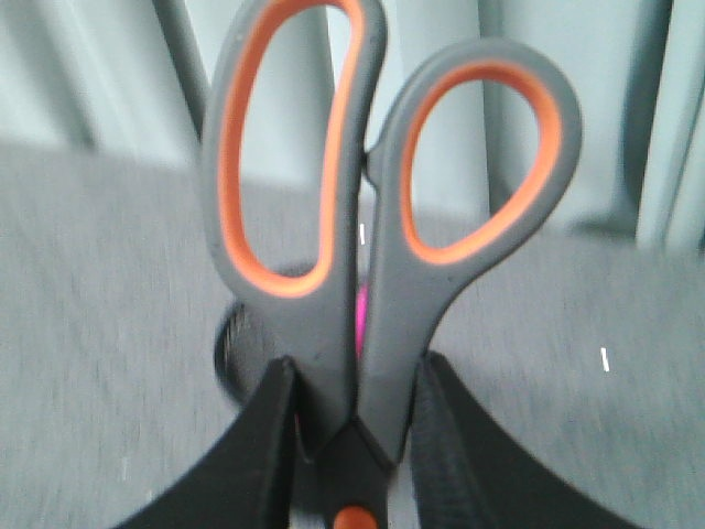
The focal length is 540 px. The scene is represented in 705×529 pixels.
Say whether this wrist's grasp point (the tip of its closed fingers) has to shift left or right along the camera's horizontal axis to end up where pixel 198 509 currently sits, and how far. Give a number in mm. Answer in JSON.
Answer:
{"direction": "left", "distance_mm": 19}

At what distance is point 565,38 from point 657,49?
0.191 ft

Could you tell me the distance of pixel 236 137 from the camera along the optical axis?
10.5cm

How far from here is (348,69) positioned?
104mm

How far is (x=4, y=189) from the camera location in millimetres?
535

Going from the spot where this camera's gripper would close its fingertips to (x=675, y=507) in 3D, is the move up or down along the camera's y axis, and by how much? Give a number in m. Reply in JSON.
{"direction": "down", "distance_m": 0.097}

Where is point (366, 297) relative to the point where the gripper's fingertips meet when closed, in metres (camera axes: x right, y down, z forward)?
(0.001, -0.023, -0.008)

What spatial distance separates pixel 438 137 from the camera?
43.0 cm

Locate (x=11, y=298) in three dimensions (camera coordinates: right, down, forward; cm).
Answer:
(-26.7, 3.5, 42.1)

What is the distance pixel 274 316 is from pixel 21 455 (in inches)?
11.86

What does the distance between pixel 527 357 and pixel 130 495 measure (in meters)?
0.25

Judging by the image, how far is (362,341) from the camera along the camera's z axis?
0.350 feet

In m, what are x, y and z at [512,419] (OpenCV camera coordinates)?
(0.092, 0.098, 0.320)

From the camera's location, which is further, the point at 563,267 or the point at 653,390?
the point at 563,267

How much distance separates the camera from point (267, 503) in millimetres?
69

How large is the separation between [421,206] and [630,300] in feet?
0.59

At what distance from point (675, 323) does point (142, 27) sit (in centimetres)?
47.1

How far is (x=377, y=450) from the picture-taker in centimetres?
10.8

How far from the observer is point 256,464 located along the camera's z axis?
7.4 centimetres

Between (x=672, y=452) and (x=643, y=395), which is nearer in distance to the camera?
(x=672, y=452)

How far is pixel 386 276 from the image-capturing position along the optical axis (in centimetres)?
10.5

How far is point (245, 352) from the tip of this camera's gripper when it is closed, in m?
0.15

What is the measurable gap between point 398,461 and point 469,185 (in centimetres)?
37.6

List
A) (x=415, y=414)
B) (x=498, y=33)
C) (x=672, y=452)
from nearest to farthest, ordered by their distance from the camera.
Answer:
(x=415, y=414) < (x=672, y=452) < (x=498, y=33)

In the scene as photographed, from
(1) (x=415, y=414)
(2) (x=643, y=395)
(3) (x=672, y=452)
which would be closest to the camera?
(1) (x=415, y=414)

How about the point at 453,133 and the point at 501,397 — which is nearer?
the point at 501,397

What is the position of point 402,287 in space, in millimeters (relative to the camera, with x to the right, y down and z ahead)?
(9, 7, 104)
